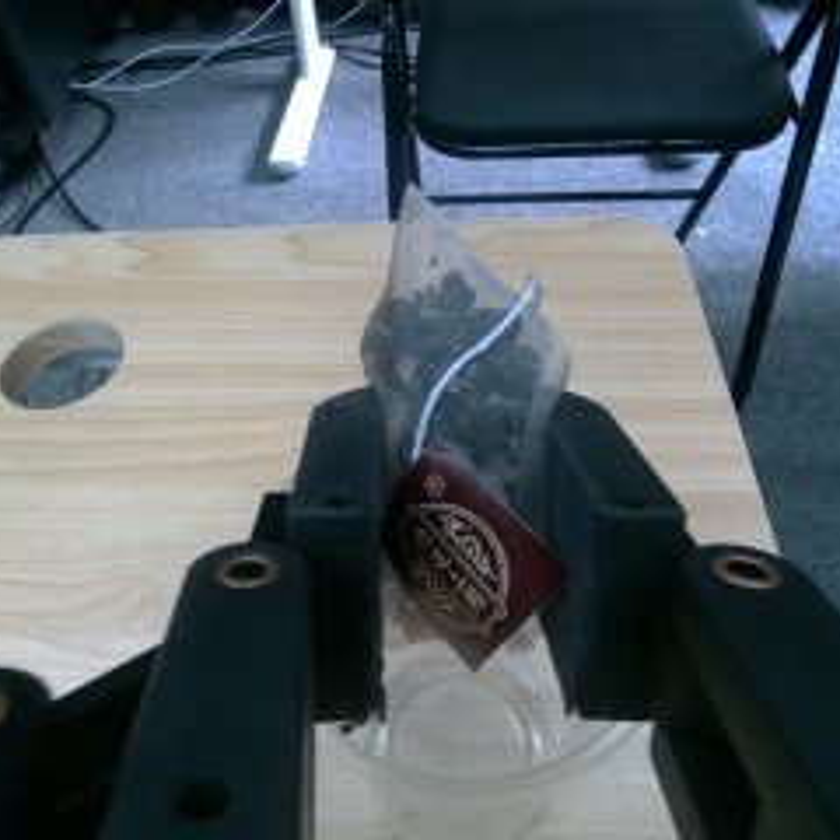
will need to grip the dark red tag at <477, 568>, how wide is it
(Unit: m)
Roughly 0.021 m
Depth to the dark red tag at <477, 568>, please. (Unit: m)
Roughly 0.088 m
